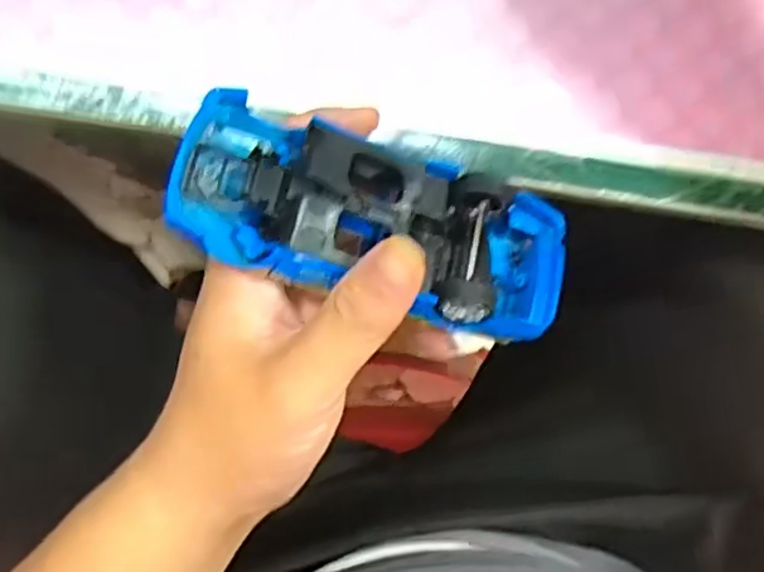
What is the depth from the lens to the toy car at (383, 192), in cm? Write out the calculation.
Edges: (174, 157), (561, 290)
True size across the line of sight: about 13.8 cm
Apparent size = sqrt((561 - 174)^2 + (290 - 157)^2) = 409 px
Focal length: about 770 px
Depth = focal length * true size / apparent size = 770 * 13.8 / 409 = 26.0 cm
